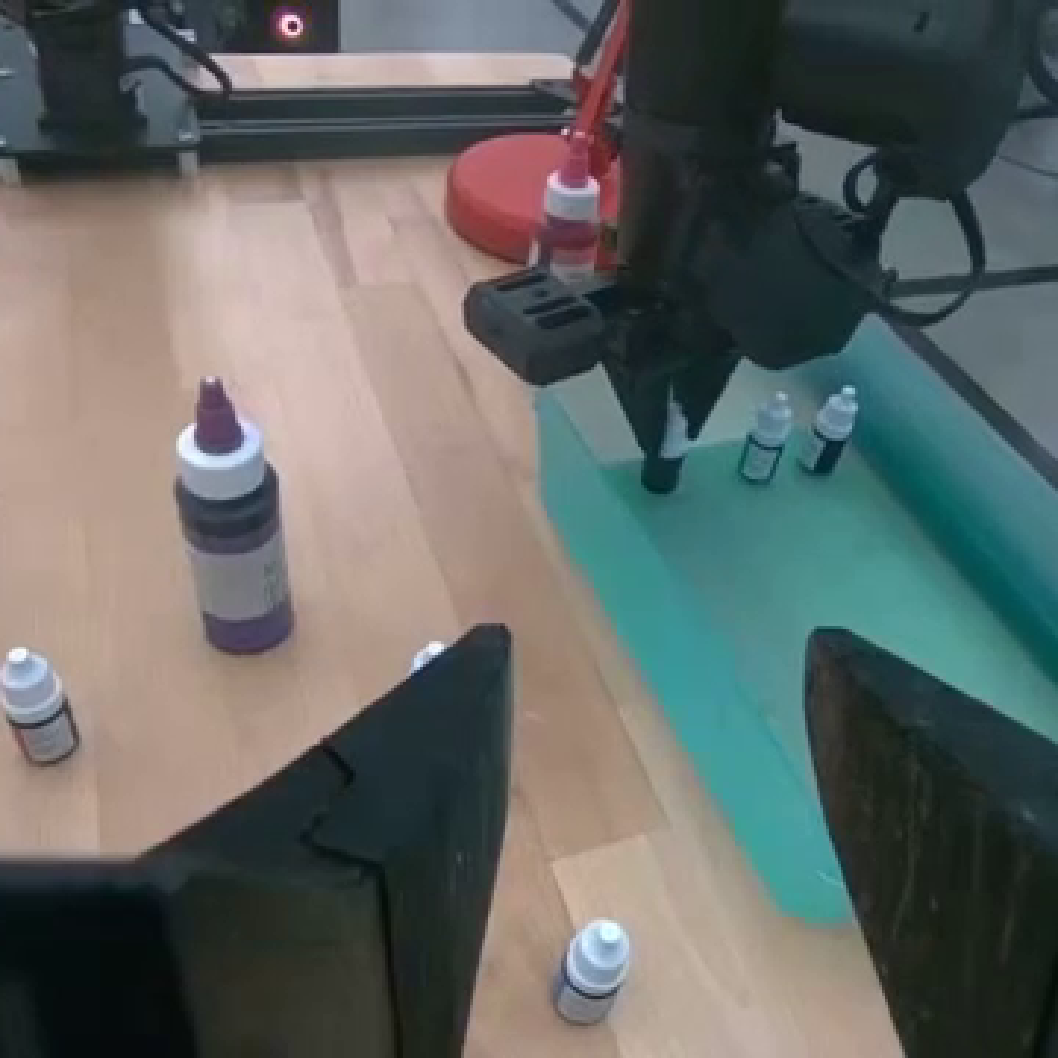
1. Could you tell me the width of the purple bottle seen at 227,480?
My estimate is 3.2 centimeters.
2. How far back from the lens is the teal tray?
Its depth is about 46.4 centimeters.
